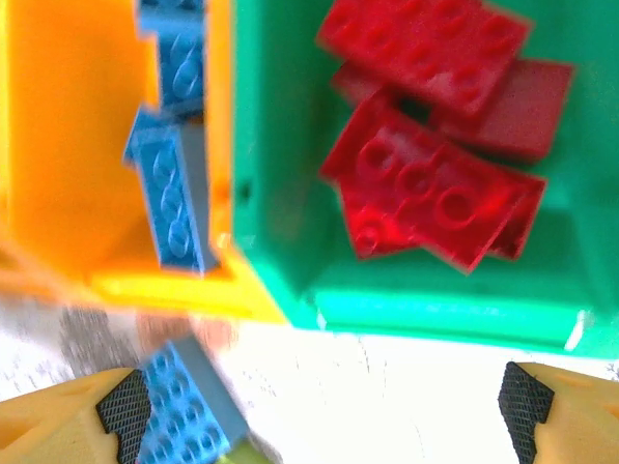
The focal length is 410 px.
> How far off is the point at (35, 338) from whoever took this picture?
1) 46 cm
2) 12 cm
3) 19 cm
4) 29 cm
4
> closer one? the point at (431, 15) / the point at (138, 268)
1) the point at (431, 15)
2) the point at (138, 268)
1
> farther from camera: the point at (390, 98) or the point at (82, 346)?
1) the point at (82, 346)
2) the point at (390, 98)
1
> How far from the point at (390, 98) is the point at (354, 181)?
1) 3 cm
2) 1 cm
3) 7 cm
4) 2 cm
1
> What's the z-distance of the point at (354, 181) from the camera?
1) 8 cm
2) 15 cm
2
> At what distance from the camera does the point at (607, 416) appear?
1) 11 cm
2) 6 cm
2
> How far is the point at (607, 416) to the point at (138, 268)?
1) 19 cm
2) 27 cm
1
